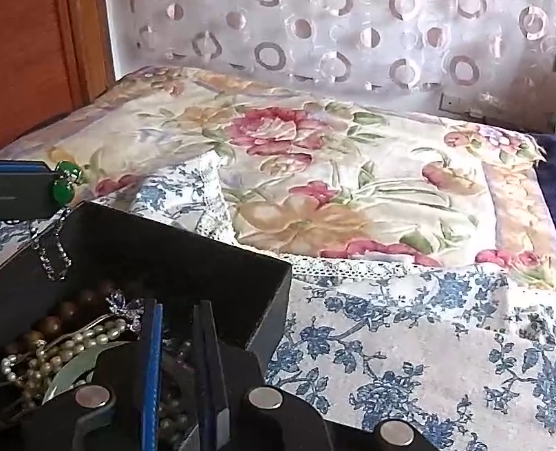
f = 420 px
Which is nearest the camera out of the point at column 314, row 212 and the black box seen at column 111, row 236?

From the camera's viewpoint, the closer of the point at column 314, row 212 and the black box seen at column 111, row 236 is the black box seen at column 111, row 236.

What's the z-distance of the floral quilt seen at column 317, row 172 from the camera?

The distance from the camera to the floral quilt seen at column 317, row 172 comes out to 93.8 cm.

depth of the point at column 115, row 24

Measured from the camera, the point at column 115, row 24 is 202.0 cm away.

How far into the scene is the point at column 125, row 113, counting from the camera?

In this image, the depth of the point at column 125, row 113 is roughly 108.0 cm.

Pick the nearer of the point at column 41, row 108 and the soft blue-floral cloth seen at column 420, row 399.

Between the soft blue-floral cloth seen at column 420, row 399 and the point at column 41, row 108, the nearer to the camera turns out to be the soft blue-floral cloth seen at column 420, row 399.

